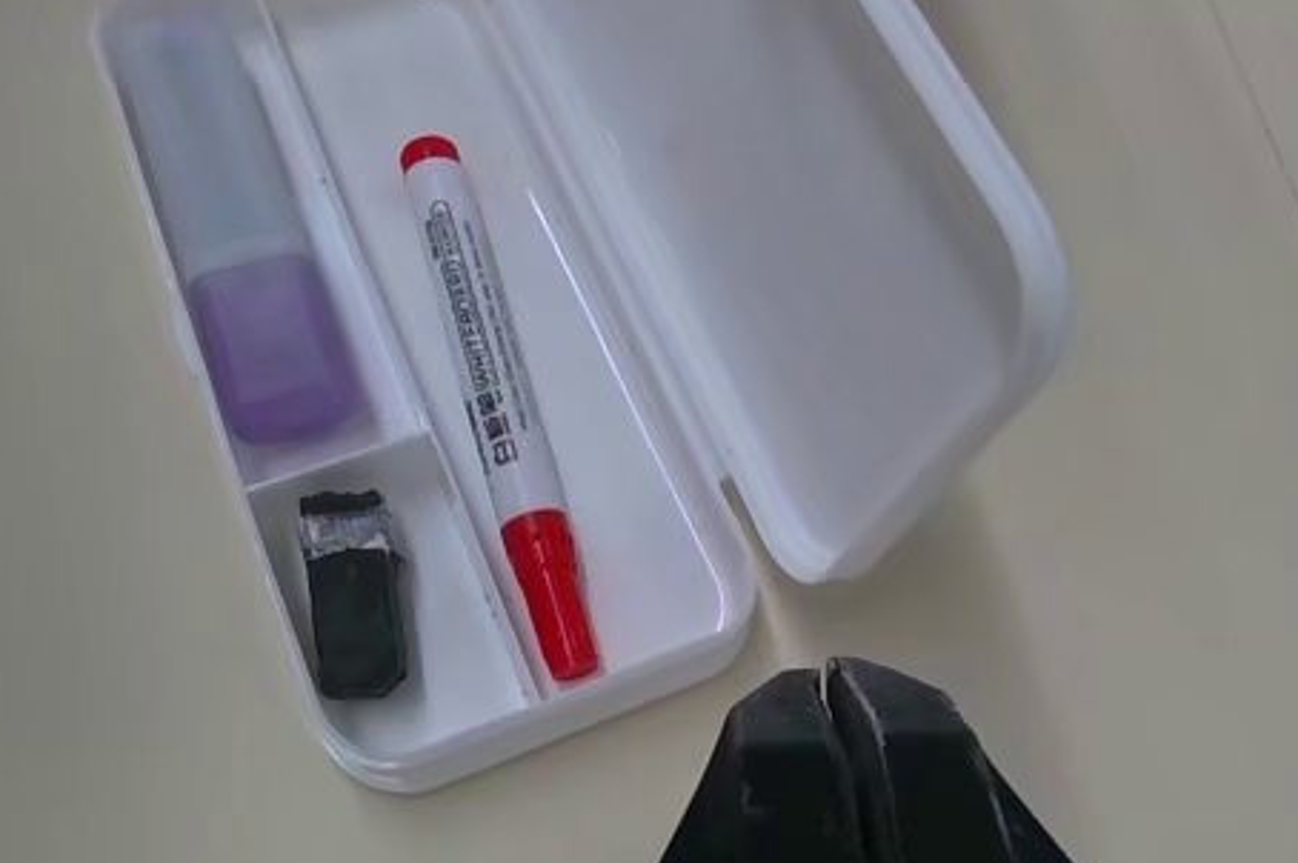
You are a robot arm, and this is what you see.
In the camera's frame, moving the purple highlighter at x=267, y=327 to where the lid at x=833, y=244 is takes 11.1 cm right, 0.3 cm up and 4.3 cm back.
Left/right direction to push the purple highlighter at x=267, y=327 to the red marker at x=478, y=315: right.
